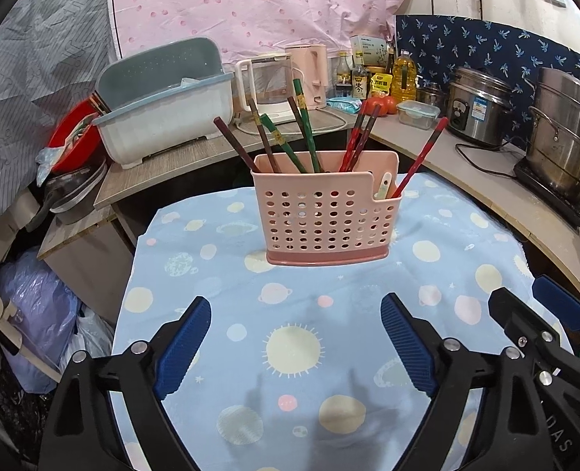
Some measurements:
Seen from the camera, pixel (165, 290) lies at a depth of 32.1 centimetres.
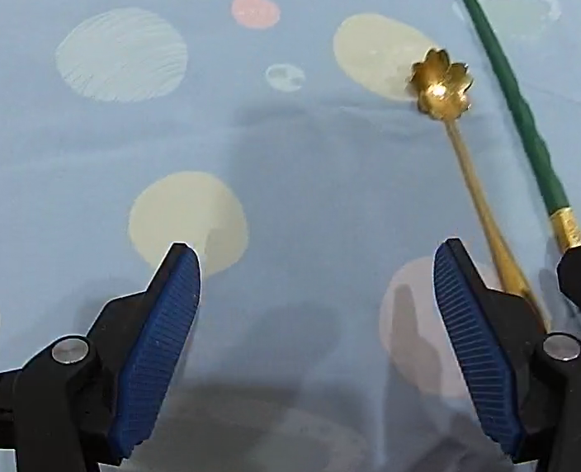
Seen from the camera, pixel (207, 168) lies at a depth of 15.9 centimetres.
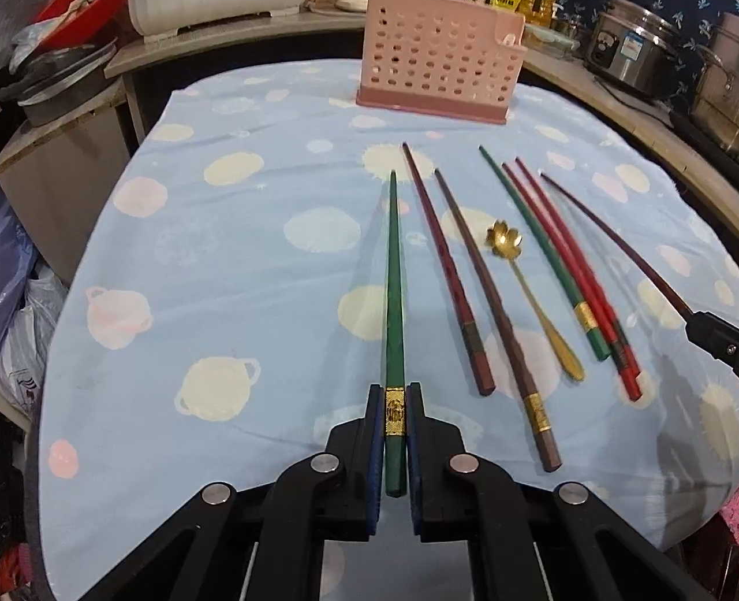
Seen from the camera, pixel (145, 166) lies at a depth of 25.7 centimetres.
